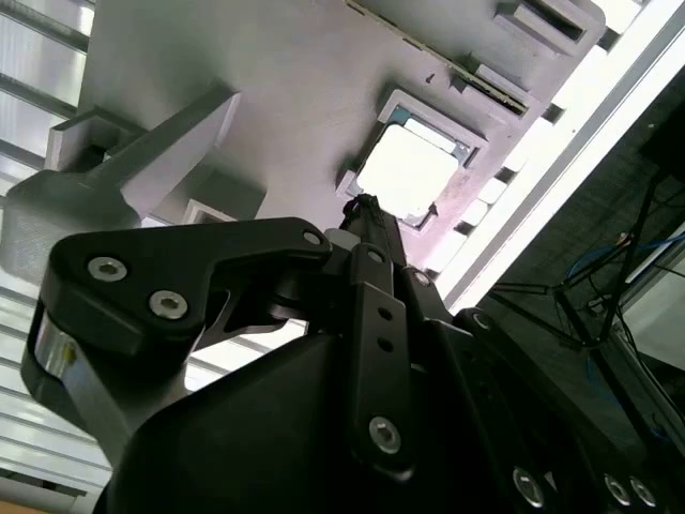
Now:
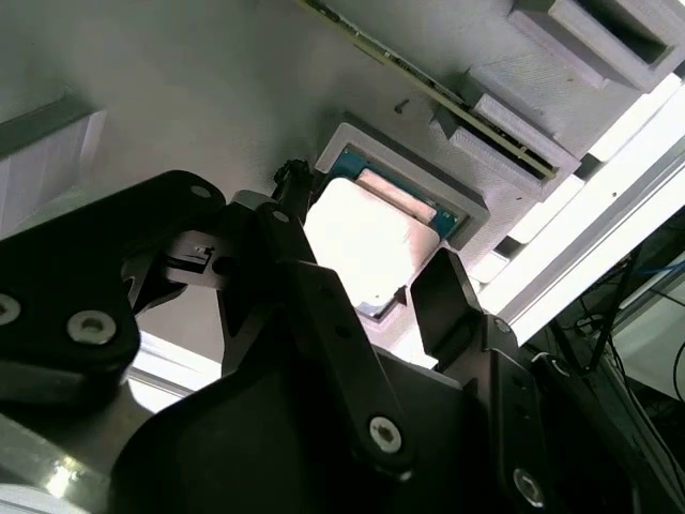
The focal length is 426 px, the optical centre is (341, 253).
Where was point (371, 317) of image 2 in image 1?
[414, 227]
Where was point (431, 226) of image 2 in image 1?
[453, 155]
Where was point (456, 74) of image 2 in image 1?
[463, 55]
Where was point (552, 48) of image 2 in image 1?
[522, 36]
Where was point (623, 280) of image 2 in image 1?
[627, 257]
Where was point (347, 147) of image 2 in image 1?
[398, 105]
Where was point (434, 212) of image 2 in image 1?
[454, 145]
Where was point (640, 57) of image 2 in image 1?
[569, 37]
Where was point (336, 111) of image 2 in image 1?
[391, 83]
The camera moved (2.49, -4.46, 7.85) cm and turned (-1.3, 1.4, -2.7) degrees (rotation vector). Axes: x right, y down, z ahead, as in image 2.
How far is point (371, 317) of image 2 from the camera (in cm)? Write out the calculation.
In image 1: (414, 227)
Lens distortion: small
Without the rotation = (414, 227) rotated by (1.3, -1.4, 2.7) degrees = (405, 221)
Shift in y = 221 − 317 = -96 px
Pixels from centre = 221 − 253 = -32 px
Depth = (focal length × move down − pixels from centre × move ahead) / shift = (426 × (-4.46) − (-32) × 7.85) / (-96) = (-1899.96 − (-251.2)) / (-96) = -1648.76 / (-96) = 17.2 cm
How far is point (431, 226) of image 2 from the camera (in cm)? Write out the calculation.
In image 1: (453, 155)
Lens distortion: small
Without the rotation = (453, 155) rotated by (1.3, -1.4, 2.7) degrees = (447, 151)
Shift in y = 151 − 226 = -75 px
Pixels from centre = 151 − 253 = -102 px
Depth = (focal length × move down − pixels from centre × move ahead) / shift = (426 × (-4.46) − (-102) × 7.85) / (-75) = (-1899.96 − (-800.7)) / (-75) = -1099.26 / (-75) = 14.7 cm
